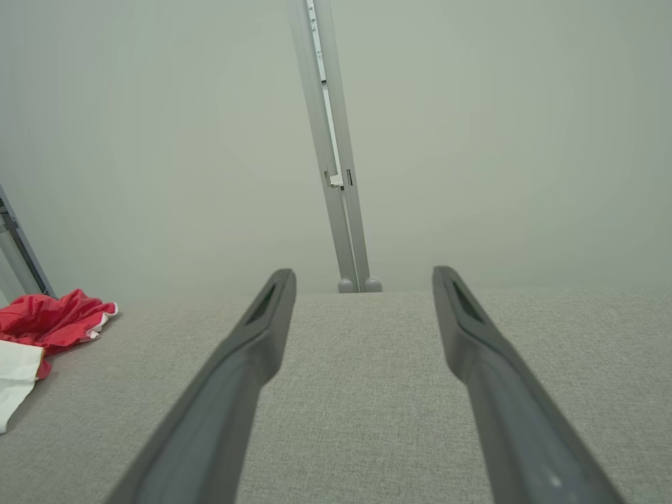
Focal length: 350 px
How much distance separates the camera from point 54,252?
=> The camera is 42.4 in from point 54,252.
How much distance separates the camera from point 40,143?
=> The camera is 36.7 in from point 40,143.
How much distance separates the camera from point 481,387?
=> The camera is 2.9 in from point 481,387.
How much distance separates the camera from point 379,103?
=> The camera is 26.6 in from point 379,103.
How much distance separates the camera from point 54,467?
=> The camera is 11.9 in from point 54,467.
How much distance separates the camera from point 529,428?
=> The camera is 2.4 in from point 529,428.
